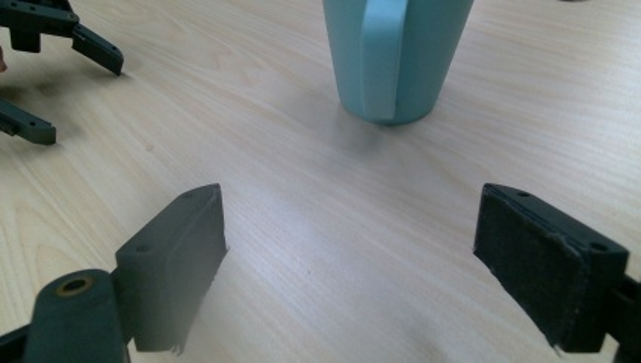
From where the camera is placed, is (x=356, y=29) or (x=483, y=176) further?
(x=483, y=176)

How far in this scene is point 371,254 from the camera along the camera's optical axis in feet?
0.54

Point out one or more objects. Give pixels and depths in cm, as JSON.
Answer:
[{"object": "mug", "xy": [396, 58], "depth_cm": 14.0}]

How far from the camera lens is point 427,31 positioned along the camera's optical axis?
15.9cm

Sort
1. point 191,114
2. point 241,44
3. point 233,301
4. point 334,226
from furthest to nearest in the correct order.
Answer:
point 241,44
point 191,114
point 334,226
point 233,301

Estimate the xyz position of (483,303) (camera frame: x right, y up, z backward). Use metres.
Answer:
(0.073, -0.054, -0.146)

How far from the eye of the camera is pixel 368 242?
168 mm

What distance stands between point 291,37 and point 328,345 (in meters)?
0.26

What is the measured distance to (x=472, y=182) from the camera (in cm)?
18.6

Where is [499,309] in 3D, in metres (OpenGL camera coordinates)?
(0.079, -0.056, -0.143)

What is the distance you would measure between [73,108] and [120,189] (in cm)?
11.5

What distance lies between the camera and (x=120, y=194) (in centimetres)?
20.1

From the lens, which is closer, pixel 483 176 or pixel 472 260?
pixel 472 260

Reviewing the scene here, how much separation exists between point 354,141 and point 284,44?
136 mm

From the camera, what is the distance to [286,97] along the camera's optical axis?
24.6 cm

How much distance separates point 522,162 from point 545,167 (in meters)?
0.01

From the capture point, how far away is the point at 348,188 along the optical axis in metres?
0.19

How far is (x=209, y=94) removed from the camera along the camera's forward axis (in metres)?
0.26
